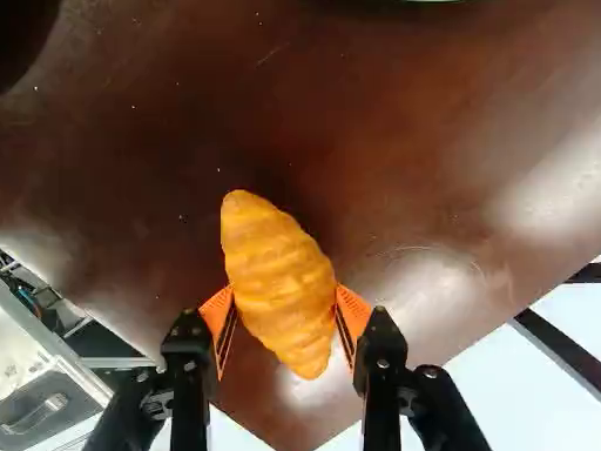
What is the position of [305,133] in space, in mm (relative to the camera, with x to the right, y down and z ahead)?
(3, -57, 183)

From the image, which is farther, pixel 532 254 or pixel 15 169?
pixel 532 254

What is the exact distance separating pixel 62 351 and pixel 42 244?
0.385 meters

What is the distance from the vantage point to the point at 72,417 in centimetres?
49.2

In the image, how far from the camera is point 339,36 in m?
0.172

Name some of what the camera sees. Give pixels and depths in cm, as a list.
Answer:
- croissant (278,277): 15.8 cm

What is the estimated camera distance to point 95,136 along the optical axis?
173mm

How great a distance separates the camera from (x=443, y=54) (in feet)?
0.586

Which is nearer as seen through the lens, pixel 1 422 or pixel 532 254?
pixel 532 254

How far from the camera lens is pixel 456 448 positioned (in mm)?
88

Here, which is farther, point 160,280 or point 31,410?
point 31,410

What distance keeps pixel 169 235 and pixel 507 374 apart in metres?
1.568

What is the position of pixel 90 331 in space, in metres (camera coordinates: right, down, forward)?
(-0.481, 0.242, 0.590)

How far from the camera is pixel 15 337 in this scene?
397mm

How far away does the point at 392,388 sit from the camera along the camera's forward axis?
4.35 inches

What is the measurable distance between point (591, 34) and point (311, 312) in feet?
0.779

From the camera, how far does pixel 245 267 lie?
0.159m

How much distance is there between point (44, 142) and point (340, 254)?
0.208 metres
